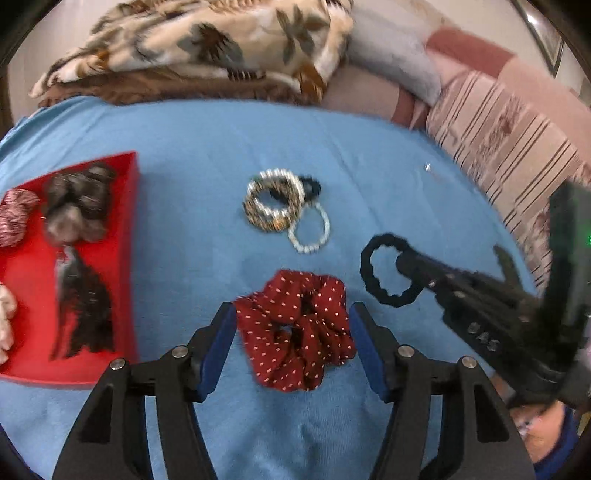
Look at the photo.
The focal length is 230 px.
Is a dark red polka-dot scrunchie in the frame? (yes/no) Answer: yes
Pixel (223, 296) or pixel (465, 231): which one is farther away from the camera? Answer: Pixel (465, 231), by depth.
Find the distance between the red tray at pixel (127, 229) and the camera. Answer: Its depth is about 6.2 in.
